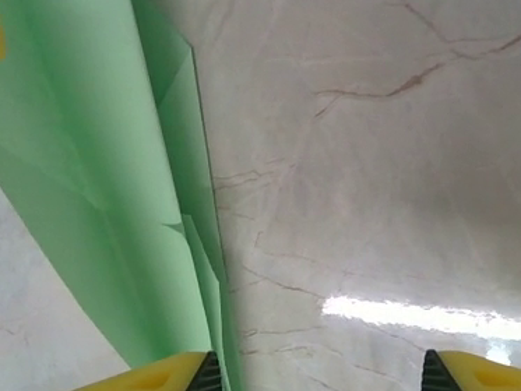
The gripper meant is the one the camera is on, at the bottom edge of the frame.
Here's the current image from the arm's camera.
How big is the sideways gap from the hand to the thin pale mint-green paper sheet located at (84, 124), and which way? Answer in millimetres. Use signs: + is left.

+69

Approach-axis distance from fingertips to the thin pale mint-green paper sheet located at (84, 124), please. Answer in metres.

0.083

